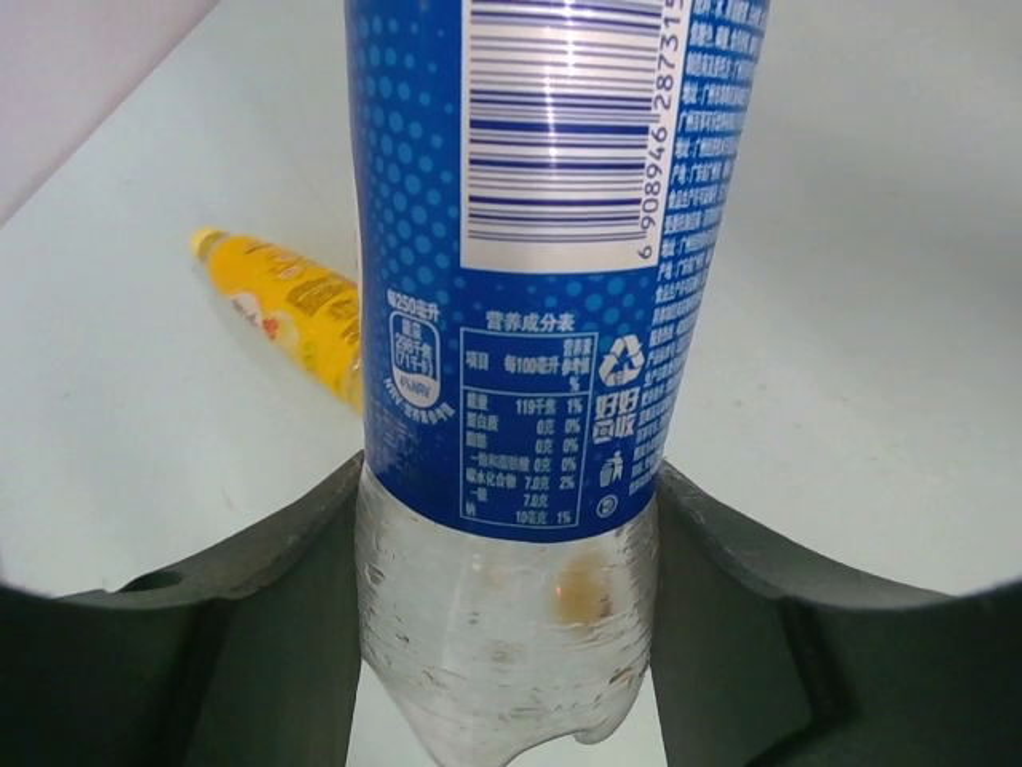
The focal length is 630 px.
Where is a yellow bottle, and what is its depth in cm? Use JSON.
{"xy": [304, 304], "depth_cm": 38.4}
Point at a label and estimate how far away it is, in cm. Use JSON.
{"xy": [548, 143], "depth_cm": 6.9}
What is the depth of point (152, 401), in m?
0.51
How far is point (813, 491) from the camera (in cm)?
33.0
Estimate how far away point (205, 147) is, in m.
0.52
